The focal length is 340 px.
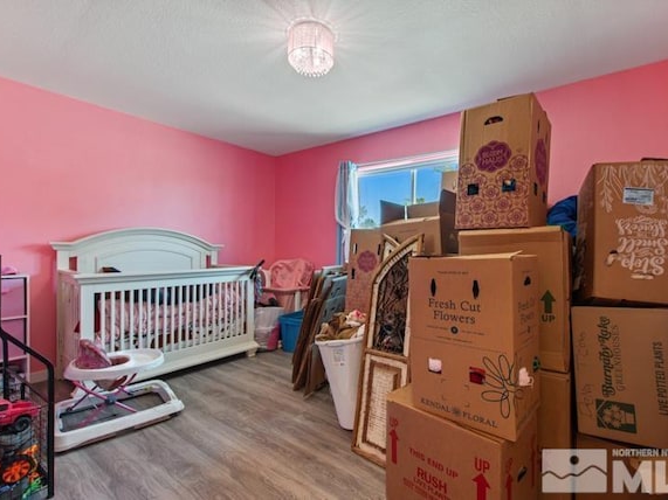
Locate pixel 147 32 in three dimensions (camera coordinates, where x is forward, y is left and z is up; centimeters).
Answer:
(212, 112, 132)

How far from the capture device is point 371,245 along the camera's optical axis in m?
2.63

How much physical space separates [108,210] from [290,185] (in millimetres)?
2172

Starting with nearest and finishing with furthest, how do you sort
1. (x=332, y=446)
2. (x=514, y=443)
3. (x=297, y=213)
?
(x=514, y=443) < (x=332, y=446) < (x=297, y=213)

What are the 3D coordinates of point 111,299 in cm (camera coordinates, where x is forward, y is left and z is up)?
(264, 166, -37)

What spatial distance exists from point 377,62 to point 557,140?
5.35 ft

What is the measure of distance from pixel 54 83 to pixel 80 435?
268cm

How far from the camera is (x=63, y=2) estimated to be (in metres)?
1.90

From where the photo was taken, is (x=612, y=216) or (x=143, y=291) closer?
(x=612, y=216)

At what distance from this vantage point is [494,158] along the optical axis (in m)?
1.47

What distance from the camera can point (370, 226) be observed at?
4.05 metres

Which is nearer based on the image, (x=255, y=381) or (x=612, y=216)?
(x=612, y=216)

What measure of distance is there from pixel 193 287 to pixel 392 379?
207 centimetres

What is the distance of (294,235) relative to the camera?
4727 mm

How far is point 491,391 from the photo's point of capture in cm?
109

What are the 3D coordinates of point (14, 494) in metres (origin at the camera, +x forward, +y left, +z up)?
(1.51, 1.35, -1.04)

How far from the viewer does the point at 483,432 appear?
1.11 metres

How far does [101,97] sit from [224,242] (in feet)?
6.30

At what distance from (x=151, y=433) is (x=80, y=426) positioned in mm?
431

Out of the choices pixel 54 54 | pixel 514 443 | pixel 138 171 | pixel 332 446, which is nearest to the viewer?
pixel 514 443

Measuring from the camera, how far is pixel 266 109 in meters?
3.28

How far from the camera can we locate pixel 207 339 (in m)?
3.24
